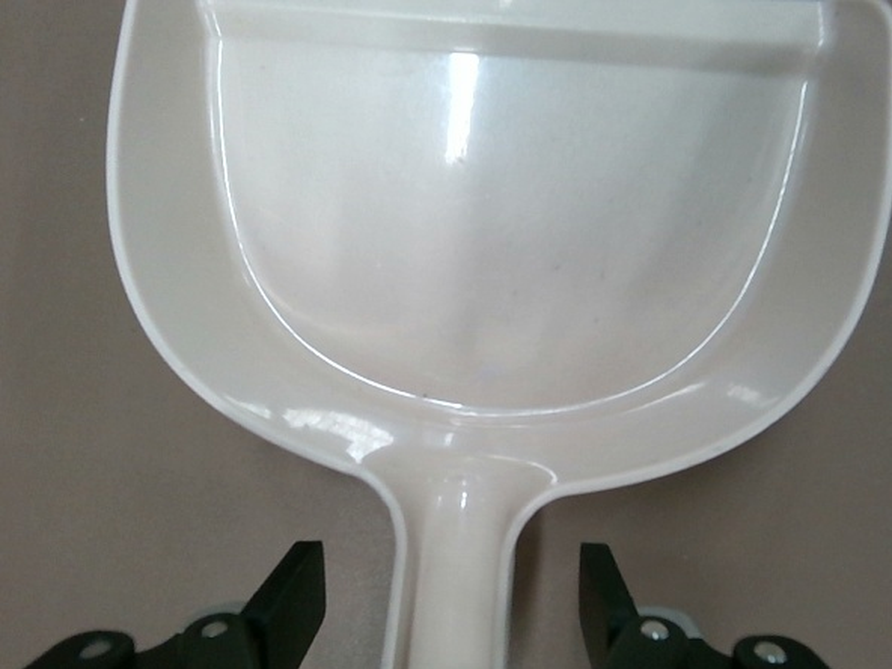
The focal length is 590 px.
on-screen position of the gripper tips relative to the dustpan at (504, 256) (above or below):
below
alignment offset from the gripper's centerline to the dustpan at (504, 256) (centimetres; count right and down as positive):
(2, -10)
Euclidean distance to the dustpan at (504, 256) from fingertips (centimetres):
11
